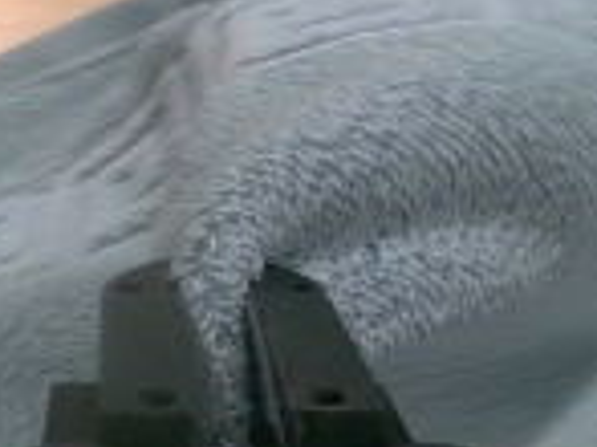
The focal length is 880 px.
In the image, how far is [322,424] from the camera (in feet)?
0.25

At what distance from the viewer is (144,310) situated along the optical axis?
0.316ft

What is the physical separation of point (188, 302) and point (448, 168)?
47mm

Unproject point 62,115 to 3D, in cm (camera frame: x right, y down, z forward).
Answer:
(-6.5, -3.0, 24.0)

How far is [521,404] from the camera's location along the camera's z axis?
210 mm

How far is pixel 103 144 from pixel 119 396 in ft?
0.53

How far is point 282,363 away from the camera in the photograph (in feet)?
0.28

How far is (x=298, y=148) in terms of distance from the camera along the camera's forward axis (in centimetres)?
12.3

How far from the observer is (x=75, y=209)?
211 millimetres

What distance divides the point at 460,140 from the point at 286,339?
5.6 centimetres

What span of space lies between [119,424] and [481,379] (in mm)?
148

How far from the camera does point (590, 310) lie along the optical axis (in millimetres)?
238

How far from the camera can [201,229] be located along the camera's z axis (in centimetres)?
11.3

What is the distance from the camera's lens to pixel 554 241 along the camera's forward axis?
0.15 m

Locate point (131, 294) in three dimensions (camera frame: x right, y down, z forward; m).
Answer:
(-0.020, 0.008, 0.103)

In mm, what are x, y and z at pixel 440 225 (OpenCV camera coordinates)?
(20, 1, 136)
